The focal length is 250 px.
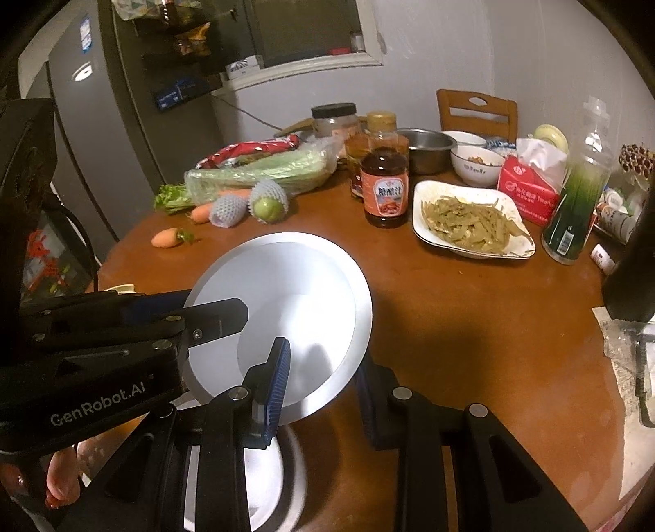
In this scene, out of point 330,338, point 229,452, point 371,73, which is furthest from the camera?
point 371,73

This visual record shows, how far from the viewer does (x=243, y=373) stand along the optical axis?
149mm

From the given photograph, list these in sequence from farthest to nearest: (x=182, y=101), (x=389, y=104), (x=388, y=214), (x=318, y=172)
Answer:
(x=389, y=104) > (x=182, y=101) > (x=318, y=172) > (x=388, y=214)

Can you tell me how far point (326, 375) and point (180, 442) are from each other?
3.53 inches

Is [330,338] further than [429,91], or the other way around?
[429,91]

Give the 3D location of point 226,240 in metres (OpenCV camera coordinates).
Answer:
(-0.153, -0.061, 0.376)

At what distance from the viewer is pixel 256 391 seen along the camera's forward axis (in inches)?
3.15

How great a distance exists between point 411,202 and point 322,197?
0.152 m

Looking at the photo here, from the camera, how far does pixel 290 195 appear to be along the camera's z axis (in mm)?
428

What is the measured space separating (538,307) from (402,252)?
183 mm

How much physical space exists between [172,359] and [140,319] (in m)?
0.074

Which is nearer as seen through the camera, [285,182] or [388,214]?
[388,214]

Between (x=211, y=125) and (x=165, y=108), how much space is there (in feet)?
1.434

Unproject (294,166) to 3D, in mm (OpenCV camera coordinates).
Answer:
(-47, -185, 382)

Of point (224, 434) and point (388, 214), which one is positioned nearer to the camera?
point (224, 434)

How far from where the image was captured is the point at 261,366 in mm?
95

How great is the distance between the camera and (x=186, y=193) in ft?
1.456

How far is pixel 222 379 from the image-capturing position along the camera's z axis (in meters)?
0.130

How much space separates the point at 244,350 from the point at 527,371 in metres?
0.243

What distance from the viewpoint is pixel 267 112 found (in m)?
1.131

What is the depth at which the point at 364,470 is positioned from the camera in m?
0.145

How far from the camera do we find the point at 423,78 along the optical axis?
89.2 centimetres

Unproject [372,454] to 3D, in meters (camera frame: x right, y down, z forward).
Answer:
(0.037, 0.131, 0.154)
